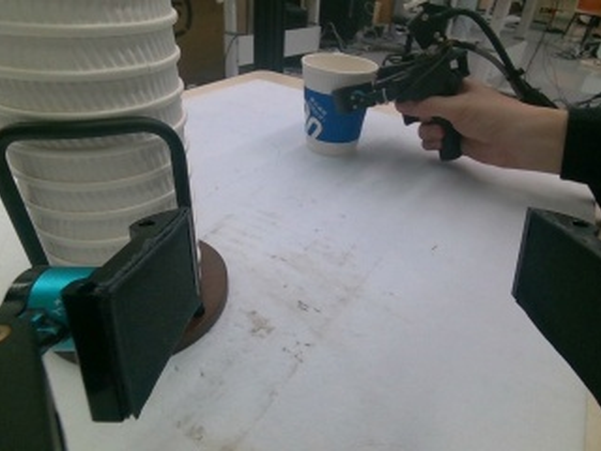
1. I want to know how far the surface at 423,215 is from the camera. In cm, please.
35.8
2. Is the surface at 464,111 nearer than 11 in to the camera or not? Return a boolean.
false
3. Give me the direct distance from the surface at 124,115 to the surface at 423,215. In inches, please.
10.5
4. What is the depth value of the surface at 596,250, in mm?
75
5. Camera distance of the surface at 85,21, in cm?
13.9
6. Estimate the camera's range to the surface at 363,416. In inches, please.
7.8
